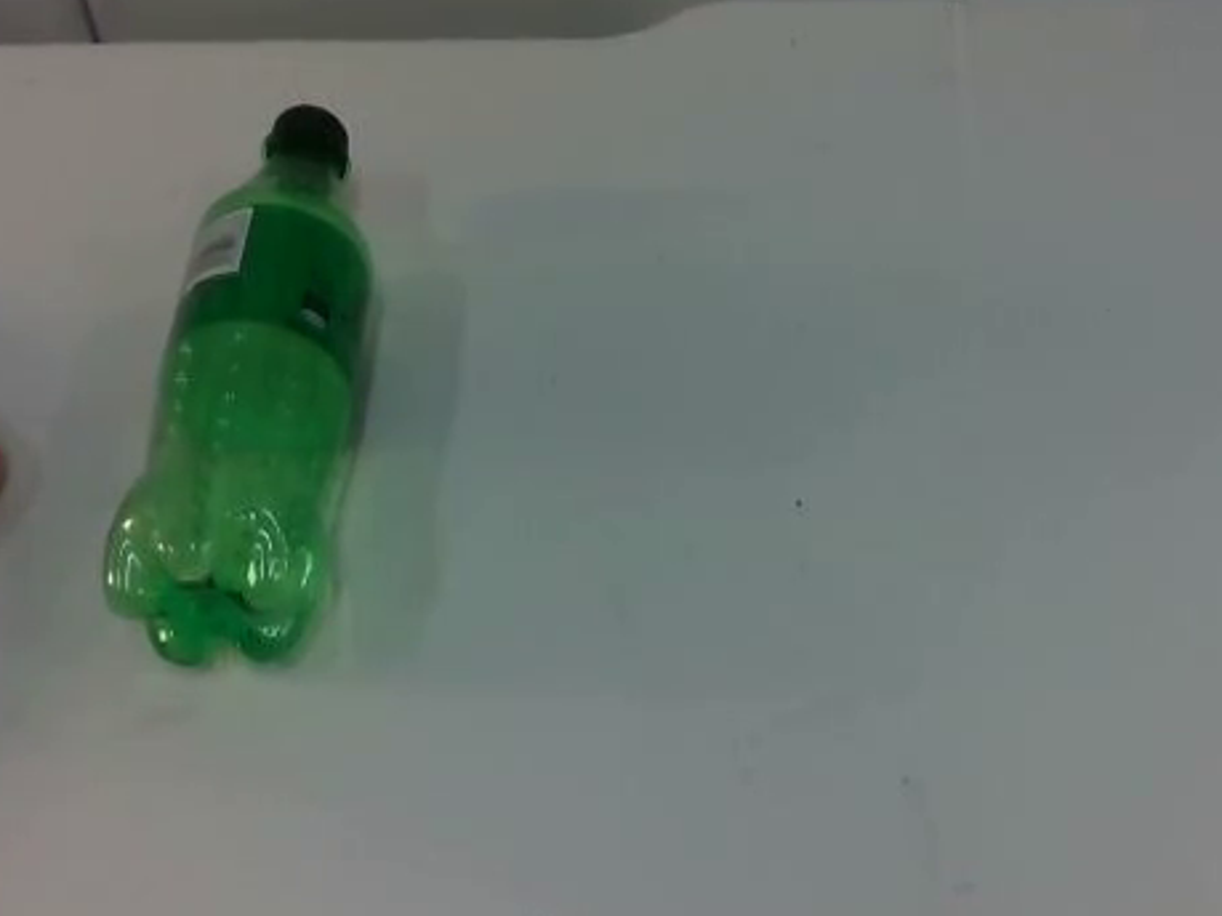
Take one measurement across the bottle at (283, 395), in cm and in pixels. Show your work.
Physical size ~ 6.0 cm
Opposite edges: (162, 360), (354, 416)
Size in pixels = sqrt((354 - 162)**2 + (416 - 360)**2) = 200 px
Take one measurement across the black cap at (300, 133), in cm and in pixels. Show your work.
Physical size ~ 2.8 cm
Opposite edges: (272, 125), (346, 146)
Size in pixels = sqrt((346 - 272)**2 + (146 - 125)**2) = 77 px
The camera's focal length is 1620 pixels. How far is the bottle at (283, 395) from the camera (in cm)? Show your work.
Distance from the camera = focal length * physical size / size in pixels = 1620 * 6.0 / 200 = 48.6 cm
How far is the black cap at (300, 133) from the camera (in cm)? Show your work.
Distance from the camera = focal length * physical size / size in pixels = 1620 * 2.8 / 77 = 58.9 cm
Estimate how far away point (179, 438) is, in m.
0.494
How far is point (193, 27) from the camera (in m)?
0.747
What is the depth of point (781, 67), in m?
0.691
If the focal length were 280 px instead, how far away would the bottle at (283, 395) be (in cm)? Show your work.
Distance from the camera = focal length * physical size / size in pixels = 280 * 6.0 / 200 = 8.4 cm
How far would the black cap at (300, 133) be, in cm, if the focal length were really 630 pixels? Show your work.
Distance from the camera = focal length * physical size / size in pixels = 630 * 2.8 / 77 = 22.9 cm
